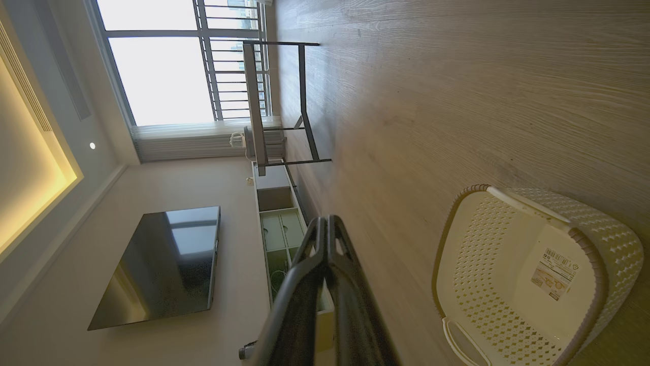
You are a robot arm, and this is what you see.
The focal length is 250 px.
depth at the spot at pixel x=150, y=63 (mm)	3151
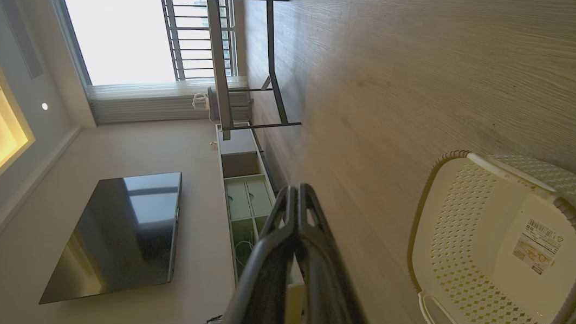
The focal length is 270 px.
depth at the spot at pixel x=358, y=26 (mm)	1013
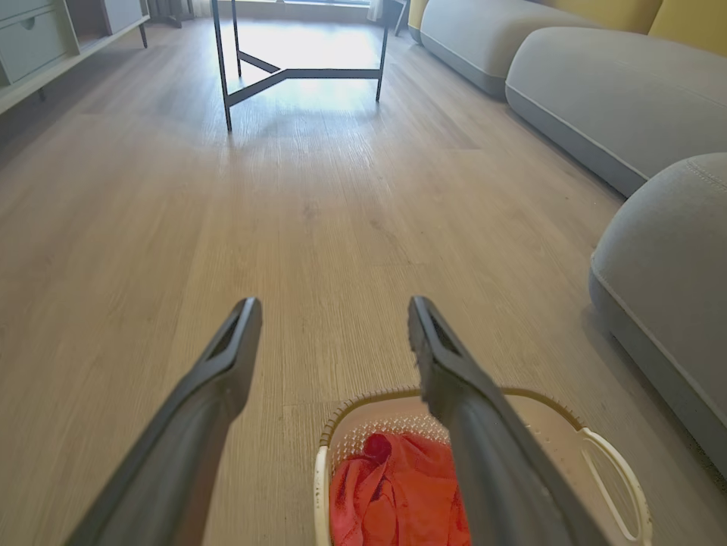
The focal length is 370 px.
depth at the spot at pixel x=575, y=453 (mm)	418
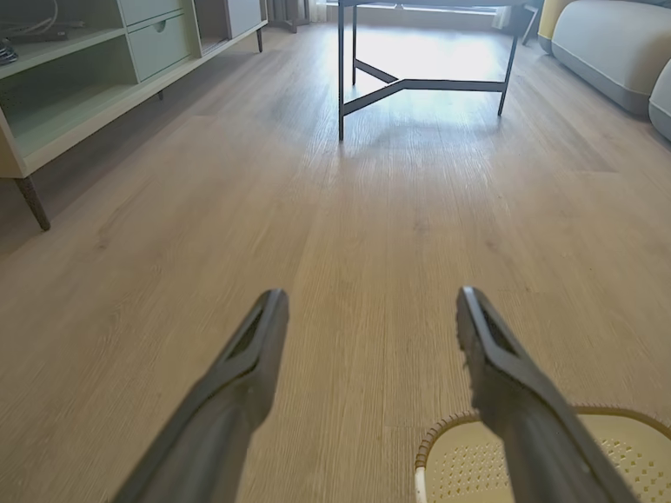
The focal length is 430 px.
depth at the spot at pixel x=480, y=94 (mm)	1862
